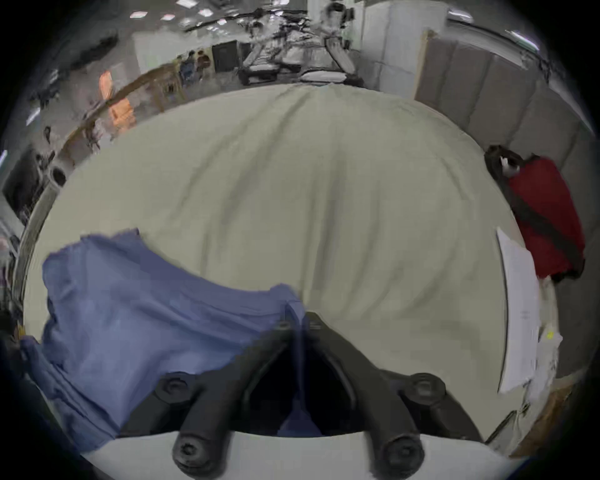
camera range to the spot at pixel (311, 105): 32.9 cm
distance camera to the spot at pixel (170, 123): 35.4 cm
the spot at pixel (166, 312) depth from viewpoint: 16.8 cm
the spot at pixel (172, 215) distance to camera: 16.6 cm
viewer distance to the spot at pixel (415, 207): 16.5 cm
